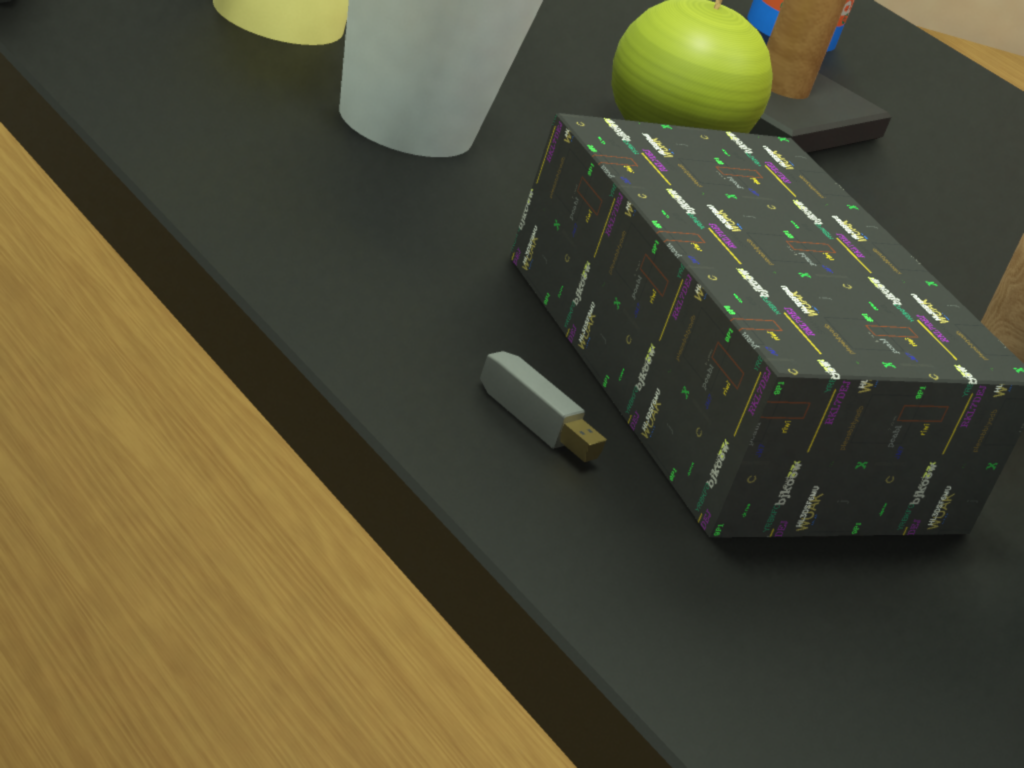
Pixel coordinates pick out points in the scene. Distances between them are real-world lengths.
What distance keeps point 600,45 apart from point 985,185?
20.4 cm

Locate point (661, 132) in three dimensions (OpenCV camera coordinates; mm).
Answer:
(55, -92, 664)

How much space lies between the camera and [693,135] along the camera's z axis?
670mm

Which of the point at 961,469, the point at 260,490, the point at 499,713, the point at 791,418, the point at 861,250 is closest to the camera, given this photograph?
the point at 791,418

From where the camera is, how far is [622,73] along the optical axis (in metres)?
0.796

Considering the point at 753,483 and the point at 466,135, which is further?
the point at 466,135

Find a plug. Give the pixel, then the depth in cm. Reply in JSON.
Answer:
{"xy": [540, 405], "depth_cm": 57.6}

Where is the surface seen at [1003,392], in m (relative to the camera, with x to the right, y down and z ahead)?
(0.154, 0.003, 0.569)

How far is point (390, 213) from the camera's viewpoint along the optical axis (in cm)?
68.5

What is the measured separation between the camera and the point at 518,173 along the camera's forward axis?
75.1cm

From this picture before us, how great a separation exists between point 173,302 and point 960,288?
1.131 feet

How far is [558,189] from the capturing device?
648 mm

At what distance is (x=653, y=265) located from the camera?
590 millimetres

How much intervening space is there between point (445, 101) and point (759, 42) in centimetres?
15.7

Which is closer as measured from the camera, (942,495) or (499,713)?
(942,495)

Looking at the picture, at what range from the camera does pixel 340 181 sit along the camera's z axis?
0.696 meters

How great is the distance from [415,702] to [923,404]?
3.684 ft

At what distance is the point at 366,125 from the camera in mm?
735
